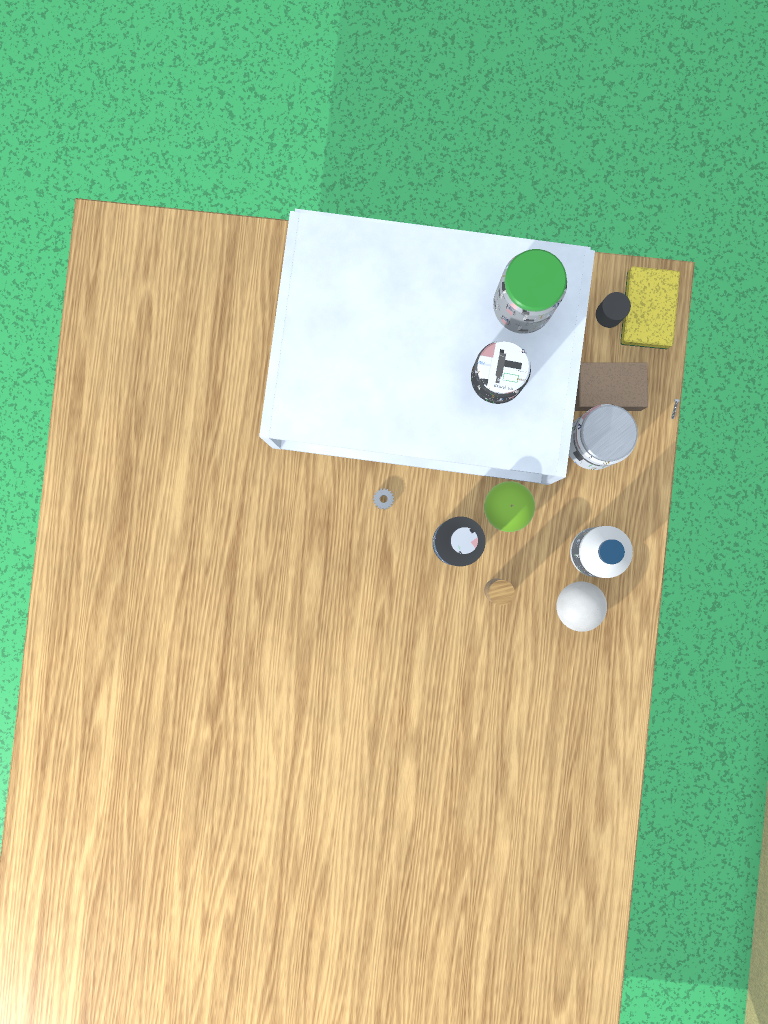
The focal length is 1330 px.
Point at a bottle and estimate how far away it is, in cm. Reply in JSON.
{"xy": [459, 541], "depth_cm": 149.9}
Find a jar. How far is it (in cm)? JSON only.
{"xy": [500, 371], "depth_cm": 146.6}
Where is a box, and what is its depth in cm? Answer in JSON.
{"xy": [612, 385], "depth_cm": 168.5}
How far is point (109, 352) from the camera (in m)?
1.74
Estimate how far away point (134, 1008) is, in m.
1.71
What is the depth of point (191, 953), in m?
1.72
